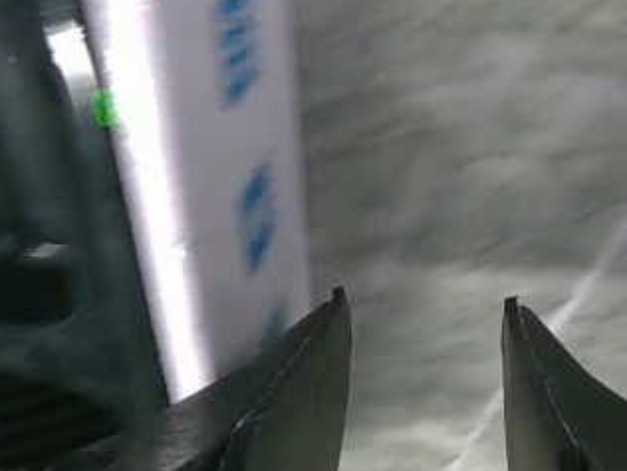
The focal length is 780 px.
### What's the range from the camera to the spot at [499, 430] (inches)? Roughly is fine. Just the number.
7

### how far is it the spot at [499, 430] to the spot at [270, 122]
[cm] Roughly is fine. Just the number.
10

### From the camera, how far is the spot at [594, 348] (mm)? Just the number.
170

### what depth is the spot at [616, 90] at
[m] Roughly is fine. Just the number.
0.14

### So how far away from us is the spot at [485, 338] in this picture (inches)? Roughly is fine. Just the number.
7

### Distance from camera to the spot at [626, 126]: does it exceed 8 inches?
no

